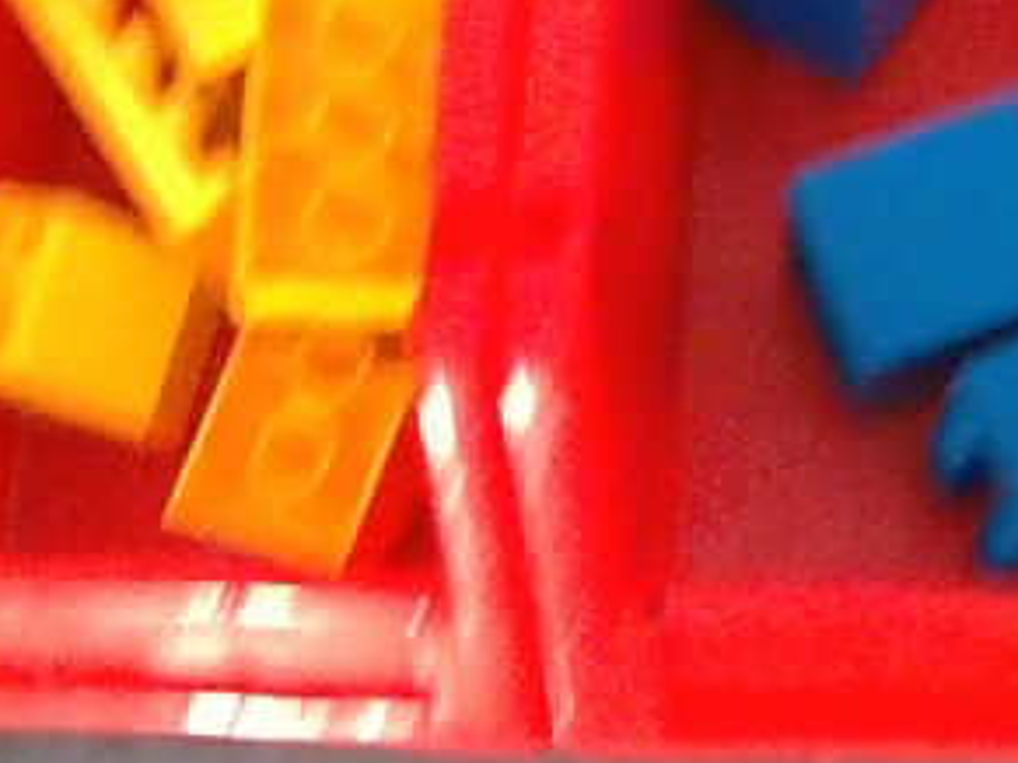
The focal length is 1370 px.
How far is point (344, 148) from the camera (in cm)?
20.3
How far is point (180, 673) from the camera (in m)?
0.20
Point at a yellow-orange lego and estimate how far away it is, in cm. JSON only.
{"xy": [71, 323], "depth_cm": 22.4}
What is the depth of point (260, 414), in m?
0.22
